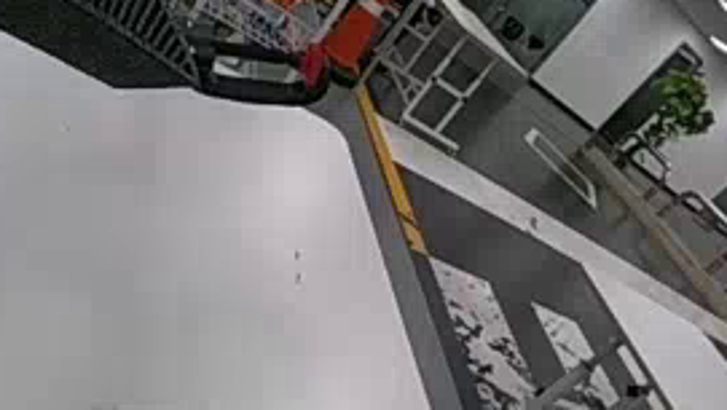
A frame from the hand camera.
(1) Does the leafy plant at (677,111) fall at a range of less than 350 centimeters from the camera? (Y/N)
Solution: N.
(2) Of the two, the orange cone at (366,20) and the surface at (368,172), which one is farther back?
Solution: The orange cone at (366,20).
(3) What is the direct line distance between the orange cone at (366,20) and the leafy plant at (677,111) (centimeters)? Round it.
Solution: About 499 centimeters.
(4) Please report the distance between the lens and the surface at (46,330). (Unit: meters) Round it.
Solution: About 0.41 meters.
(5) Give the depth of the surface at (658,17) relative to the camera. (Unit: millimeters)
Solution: About 6642 millimeters.
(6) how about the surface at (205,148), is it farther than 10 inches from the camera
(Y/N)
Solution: Y.
